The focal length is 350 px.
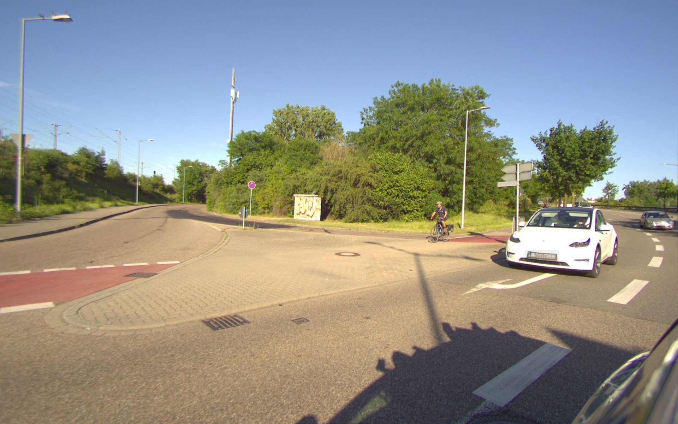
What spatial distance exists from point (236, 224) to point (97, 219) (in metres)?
7.13

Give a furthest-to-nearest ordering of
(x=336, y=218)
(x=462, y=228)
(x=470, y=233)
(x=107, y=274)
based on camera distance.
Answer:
(x=336, y=218) > (x=462, y=228) > (x=470, y=233) > (x=107, y=274)

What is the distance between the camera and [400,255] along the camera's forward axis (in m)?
10.4

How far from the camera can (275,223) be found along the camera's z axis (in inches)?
952

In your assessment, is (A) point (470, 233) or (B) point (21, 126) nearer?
(B) point (21, 126)

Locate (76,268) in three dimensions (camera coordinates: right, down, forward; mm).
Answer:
(-5244, 1187, 7127)

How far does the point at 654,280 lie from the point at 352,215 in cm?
2067

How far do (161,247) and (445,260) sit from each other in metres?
8.35

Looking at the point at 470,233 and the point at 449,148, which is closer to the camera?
the point at 470,233

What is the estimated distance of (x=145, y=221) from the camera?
19017mm

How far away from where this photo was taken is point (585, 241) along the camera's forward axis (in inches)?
317

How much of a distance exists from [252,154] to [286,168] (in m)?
6.10

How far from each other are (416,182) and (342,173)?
594cm

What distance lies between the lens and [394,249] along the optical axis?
39.5 feet

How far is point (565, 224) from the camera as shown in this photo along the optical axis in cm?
944

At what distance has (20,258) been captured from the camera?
26.1ft

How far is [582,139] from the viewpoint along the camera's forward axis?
84.2 feet

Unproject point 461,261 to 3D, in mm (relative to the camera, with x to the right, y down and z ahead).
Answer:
(3546, 1448, 9810)

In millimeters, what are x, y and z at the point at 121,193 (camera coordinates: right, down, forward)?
(-32374, -2146, 53291)

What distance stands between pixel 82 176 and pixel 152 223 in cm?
3404

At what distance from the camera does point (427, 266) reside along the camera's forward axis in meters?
8.82

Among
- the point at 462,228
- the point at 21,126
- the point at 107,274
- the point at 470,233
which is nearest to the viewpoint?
the point at 107,274

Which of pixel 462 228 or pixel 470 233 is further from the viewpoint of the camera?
pixel 462 228
